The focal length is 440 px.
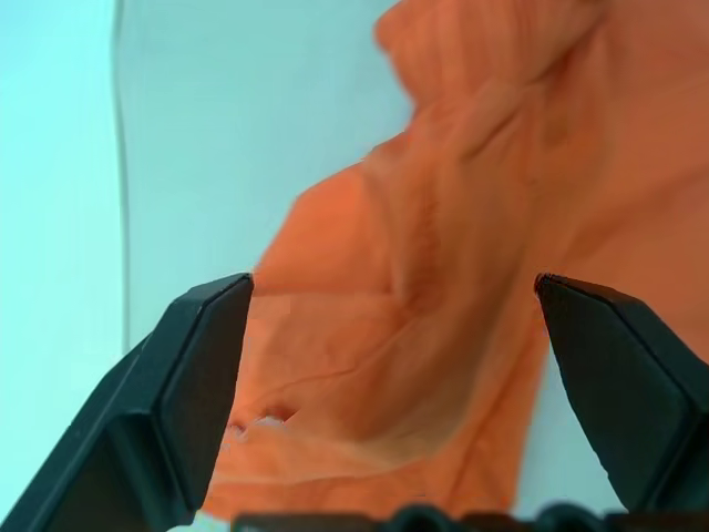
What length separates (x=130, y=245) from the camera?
0.31 meters

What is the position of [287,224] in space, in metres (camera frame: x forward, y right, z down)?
(0.201, -0.030, -0.019)

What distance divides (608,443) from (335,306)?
0.10 m

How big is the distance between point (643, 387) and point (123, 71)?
39.8cm

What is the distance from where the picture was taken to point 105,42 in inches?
14.12

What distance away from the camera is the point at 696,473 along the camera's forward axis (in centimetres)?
6.2

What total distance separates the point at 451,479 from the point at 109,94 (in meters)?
0.37

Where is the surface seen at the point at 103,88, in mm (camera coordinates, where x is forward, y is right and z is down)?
(349, -201, -143)

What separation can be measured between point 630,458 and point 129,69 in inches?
15.64

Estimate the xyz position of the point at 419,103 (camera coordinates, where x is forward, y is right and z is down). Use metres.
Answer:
(0.199, 0.030, -0.074)

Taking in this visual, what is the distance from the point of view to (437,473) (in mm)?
158

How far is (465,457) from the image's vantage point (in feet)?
0.52

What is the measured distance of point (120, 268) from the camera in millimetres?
311

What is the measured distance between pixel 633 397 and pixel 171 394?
2.90 inches

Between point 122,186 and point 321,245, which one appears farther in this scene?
point 122,186

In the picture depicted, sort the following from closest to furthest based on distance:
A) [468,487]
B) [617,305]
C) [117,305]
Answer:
1. [617,305]
2. [468,487]
3. [117,305]

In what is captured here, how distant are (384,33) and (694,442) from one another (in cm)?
22.0

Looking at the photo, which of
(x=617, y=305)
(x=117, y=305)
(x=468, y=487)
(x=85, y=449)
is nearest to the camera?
(x=85, y=449)

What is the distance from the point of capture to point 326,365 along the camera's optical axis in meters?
0.16

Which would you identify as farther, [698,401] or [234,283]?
[234,283]

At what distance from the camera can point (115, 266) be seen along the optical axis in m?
0.31

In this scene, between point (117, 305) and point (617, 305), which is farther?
point (117, 305)

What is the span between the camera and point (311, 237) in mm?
187
